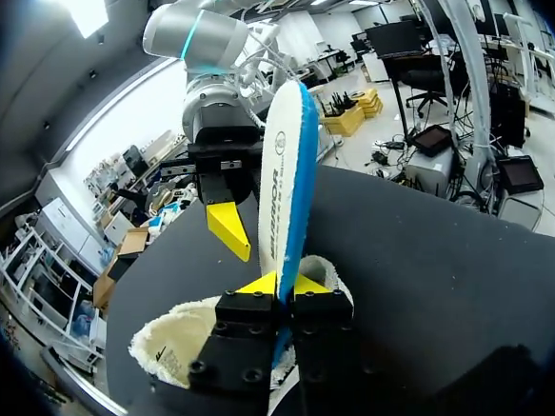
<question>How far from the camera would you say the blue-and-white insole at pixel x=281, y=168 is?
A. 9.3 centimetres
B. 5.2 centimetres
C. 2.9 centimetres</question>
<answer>A</answer>
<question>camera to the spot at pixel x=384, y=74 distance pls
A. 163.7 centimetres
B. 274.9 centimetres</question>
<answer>B</answer>
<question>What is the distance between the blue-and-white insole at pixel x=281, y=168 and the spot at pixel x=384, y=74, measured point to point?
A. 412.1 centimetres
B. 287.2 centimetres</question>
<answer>A</answer>
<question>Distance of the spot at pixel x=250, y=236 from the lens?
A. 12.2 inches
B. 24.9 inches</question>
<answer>A</answer>
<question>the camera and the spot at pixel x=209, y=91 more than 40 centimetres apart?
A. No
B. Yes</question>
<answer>A</answer>
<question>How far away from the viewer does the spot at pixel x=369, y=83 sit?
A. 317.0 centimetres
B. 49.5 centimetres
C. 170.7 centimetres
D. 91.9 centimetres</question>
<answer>A</answer>
